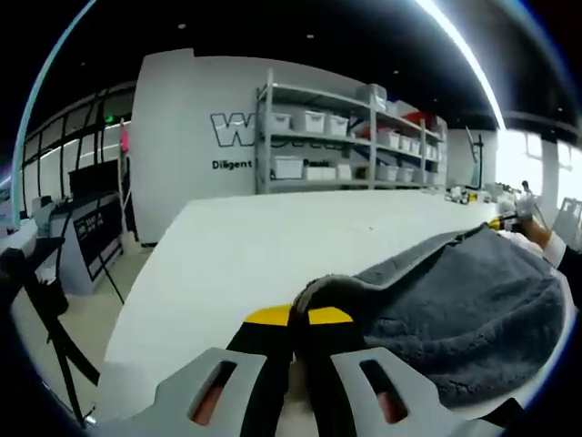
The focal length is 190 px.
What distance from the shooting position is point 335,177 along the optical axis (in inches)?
103.75

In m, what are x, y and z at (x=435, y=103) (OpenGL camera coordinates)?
(3.277, 2.663, -2.999)

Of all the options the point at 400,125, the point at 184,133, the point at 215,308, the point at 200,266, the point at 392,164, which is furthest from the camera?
the point at 392,164

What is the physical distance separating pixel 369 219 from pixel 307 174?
6.573 ft

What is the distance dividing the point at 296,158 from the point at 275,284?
221.8 centimetres

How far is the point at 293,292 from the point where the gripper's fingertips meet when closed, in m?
0.104

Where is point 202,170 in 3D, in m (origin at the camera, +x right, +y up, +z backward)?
(-1.163, 0.592, -2.192)

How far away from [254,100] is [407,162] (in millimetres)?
3361

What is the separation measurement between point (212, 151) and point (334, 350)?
2542 mm

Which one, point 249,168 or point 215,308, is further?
point 249,168

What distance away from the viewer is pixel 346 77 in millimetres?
2674

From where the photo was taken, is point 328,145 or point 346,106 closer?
point 346,106

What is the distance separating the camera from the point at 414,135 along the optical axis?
10.974 feet

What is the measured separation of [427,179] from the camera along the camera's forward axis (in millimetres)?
3631

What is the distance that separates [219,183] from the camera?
2.335 m

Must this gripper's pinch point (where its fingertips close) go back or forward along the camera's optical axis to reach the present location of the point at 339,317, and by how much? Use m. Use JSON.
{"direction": "back", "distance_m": 0.037}

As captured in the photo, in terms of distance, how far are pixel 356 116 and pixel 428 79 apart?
1.714m

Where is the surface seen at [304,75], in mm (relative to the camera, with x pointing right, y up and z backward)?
(149, 2201, -2394)

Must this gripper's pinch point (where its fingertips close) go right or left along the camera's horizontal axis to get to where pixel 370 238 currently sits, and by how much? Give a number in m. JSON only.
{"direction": "right", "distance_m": 0.161}

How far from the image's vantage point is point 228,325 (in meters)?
0.161

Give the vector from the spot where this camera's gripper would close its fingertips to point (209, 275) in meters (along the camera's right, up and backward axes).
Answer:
(-0.118, -0.031, -0.123)

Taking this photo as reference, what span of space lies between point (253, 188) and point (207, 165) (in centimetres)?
69.1

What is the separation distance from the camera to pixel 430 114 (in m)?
3.673

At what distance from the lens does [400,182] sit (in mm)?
2933

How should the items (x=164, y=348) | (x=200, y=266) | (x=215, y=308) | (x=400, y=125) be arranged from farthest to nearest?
(x=400, y=125) → (x=200, y=266) → (x=215, y=308) → (x=164, y=348)

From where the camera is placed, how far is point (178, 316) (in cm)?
16.0

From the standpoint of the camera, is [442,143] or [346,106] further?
[442,143]
